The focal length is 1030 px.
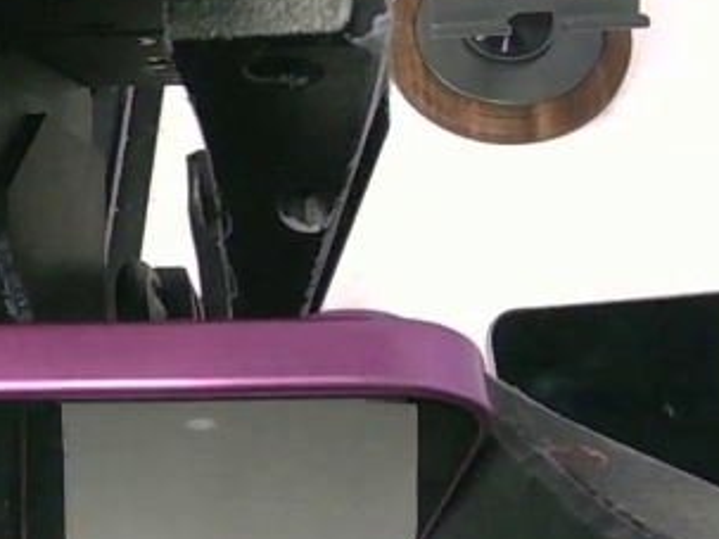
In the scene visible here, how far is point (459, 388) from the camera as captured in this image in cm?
10.7

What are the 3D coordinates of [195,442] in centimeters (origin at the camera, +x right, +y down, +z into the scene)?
(-1.7, 1.7, 10.3)

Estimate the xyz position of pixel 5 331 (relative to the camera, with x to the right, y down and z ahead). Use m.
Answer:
(-0.037, 0.006, 0.102)

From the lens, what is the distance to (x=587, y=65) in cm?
41.6

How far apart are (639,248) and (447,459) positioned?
0.968 feet

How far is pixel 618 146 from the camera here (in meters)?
0.410

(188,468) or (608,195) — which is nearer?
(188,468)

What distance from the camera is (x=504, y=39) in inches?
16.42

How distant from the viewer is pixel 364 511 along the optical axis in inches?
4.60

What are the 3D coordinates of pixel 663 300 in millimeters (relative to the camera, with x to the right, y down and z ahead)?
(102, 10, 382)

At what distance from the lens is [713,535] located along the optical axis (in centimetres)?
8.2

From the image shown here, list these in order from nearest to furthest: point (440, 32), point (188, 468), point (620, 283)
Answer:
point (188, 468)
point (440, 32)
point (620, 283)

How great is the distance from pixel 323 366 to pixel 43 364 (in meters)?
0.028

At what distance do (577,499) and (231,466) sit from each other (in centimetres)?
3.0

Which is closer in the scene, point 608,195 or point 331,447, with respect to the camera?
point 331,447

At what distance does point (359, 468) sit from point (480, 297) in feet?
0.907

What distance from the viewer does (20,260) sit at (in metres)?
0.153

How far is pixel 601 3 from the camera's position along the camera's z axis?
1.208 feet

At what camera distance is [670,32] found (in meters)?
0.430

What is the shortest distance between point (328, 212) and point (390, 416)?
0.043m

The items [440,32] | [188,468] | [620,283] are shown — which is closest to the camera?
[188,468]

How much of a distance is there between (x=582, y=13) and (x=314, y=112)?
27.3cm
